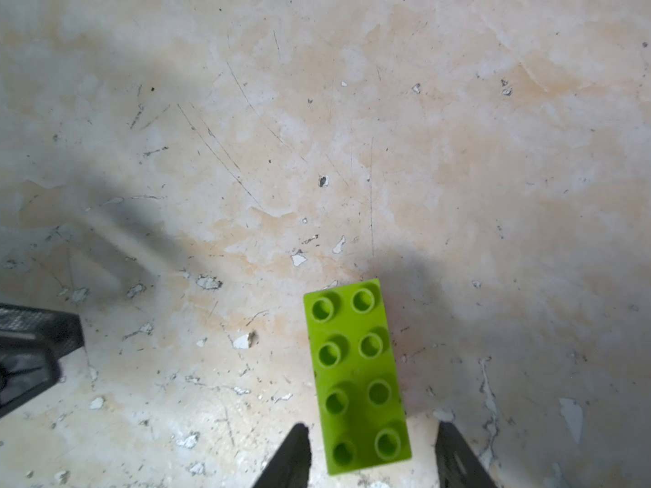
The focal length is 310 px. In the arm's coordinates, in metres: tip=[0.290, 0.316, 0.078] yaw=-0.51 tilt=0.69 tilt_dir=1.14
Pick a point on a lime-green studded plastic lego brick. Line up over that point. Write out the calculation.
Lime-green studded plastic lego brick: pixel (355, 373)
Spot straight below the gripper: (367, 428)
Offset right in the image ≈ -0.004 m
Offset up in the image ≈ 0.017 m
Image right, in the arm's axes = (cos(yaw), sin(yaw)) = (cos(-0.51), sin(-0.51)) = (0.873, -0.488)
Image up, in the arm's axes = (-sin(yaw), cos(yaw)) = (0.488, 0.873)
Move = offset right * image right + offset up * image up = -0.004 * (0.873, -0.488) + 0.017 * (0.488, 0.873) = (0.005, 0.017) m
Goal = tip + move = (0.290, 0.316) + (0.005, 0.017) = (0.295, 0.333) m
Distance to move = sqrt(0.005^2 + 0.017^2) = 0.018 m
Lined up before moving (within 0.02 m)? 0.018 < 0.02, so yes
